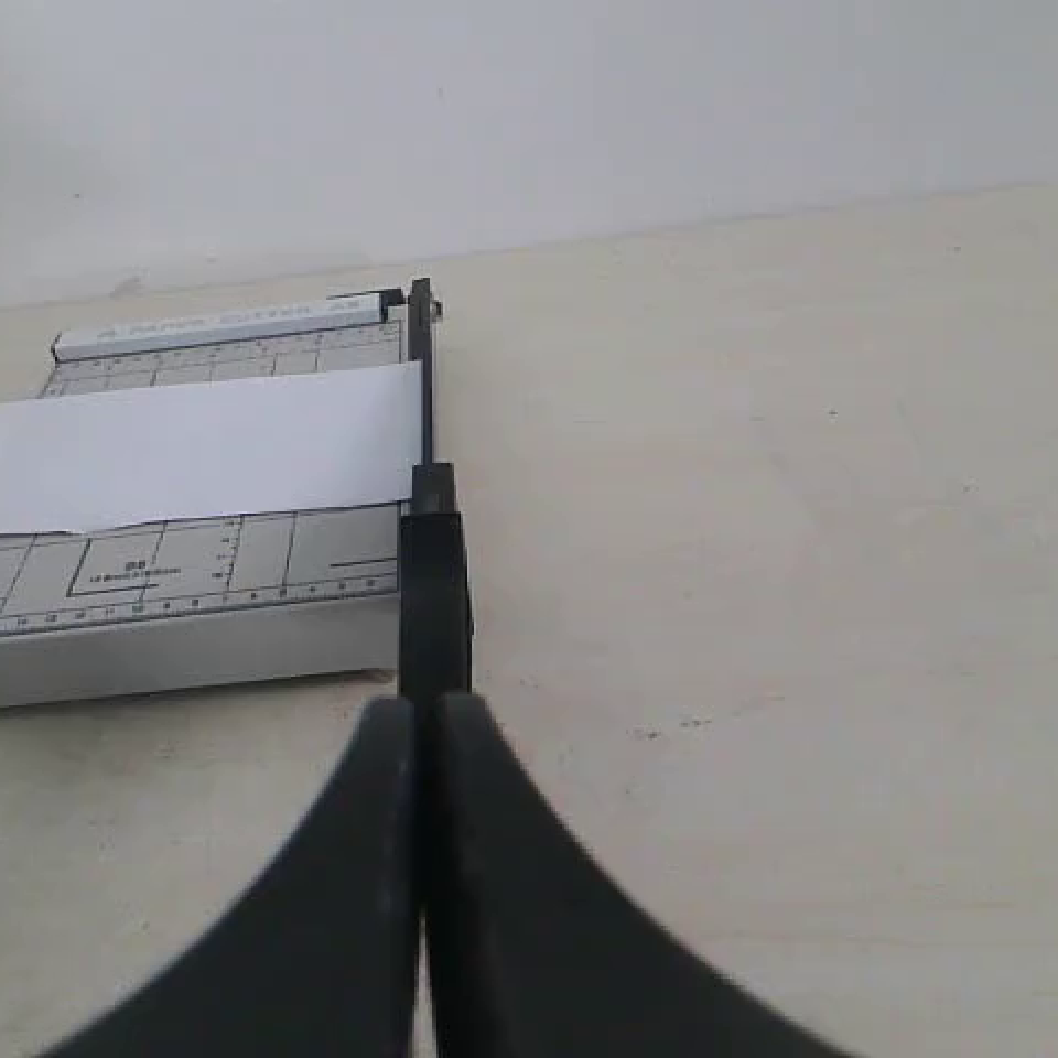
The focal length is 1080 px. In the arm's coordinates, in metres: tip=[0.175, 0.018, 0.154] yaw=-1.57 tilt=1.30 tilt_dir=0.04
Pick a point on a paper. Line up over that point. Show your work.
Paper: at (287, 441)
Where the gripper would land: below the picture
Offset right in the picture ≈ -0.076 m
Offset up in the picture ≈ 0.295 m
Picture right, in the arm's axes = (cos(yaw), sin(yaw)) = (cos(-1.57), sin(-1.57)) = (0.001, -1.000)
Picture up, in the arm's axes = (-sin(yaw), cos(yaw)) = (1.000, 0.001)
Move = offset right · picture right + offset up · picture up = -0.076 · (0.001, -1.000) + 0.295 · (1.000, 0.001) = (0.295, 0.076) m
Goal = tip + move = (0.175, 0.018) + (0.295, 0.076) = (0.470, 0.094) m
Length of the move = √(0.295² + 0.076²) = 0.305 m
Already lined up (within 0.02 m)? 0.305 ≥ 0.02, so no
